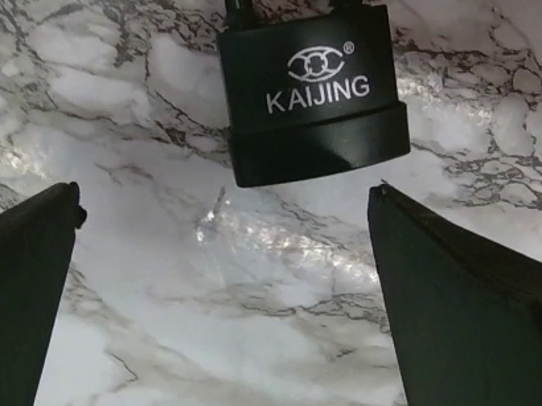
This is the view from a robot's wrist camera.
Seen in this image, does the gripper lie right or left of the black padlock?
left
Is it true that advancing the gripper 50 millimeters would make its fingertips undershoot the black padlock? Answer yes or no.
no
